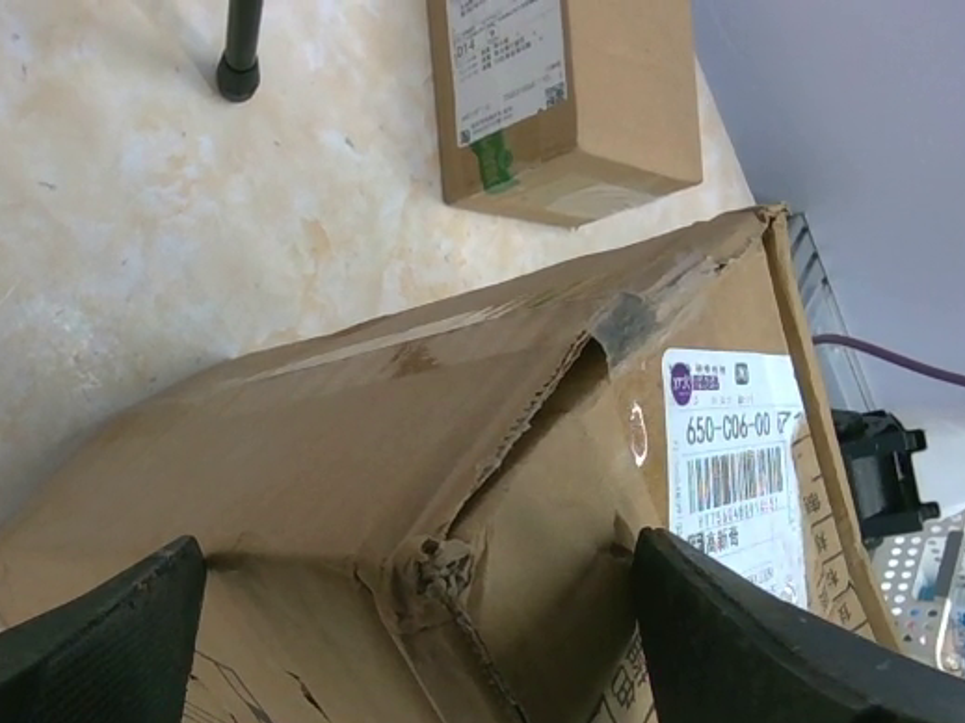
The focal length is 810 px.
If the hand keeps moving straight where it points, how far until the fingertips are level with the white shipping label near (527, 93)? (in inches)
12.4 in.

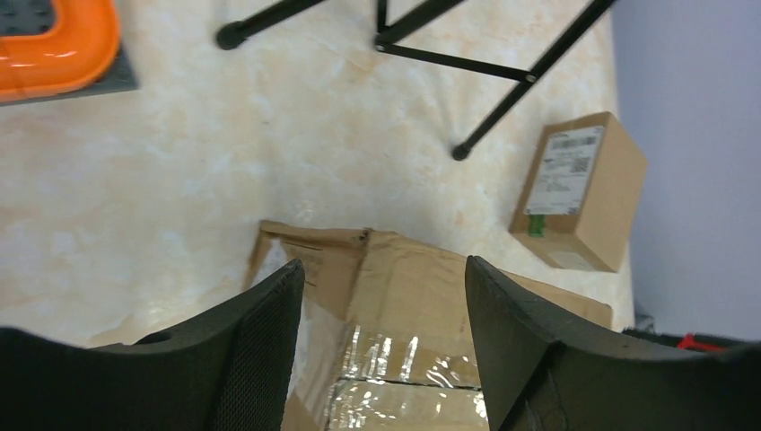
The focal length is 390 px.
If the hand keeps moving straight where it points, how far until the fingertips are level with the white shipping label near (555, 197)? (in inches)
10.0 in.

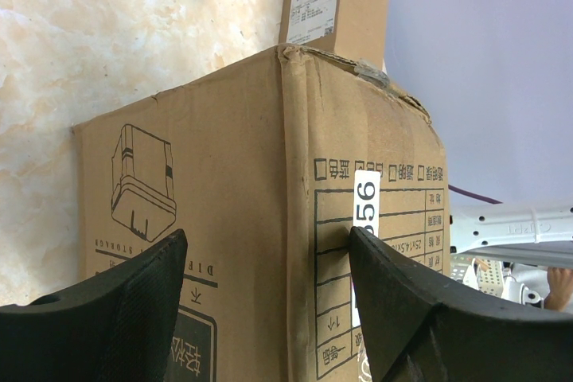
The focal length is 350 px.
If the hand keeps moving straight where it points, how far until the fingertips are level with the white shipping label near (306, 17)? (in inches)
14.6 in.

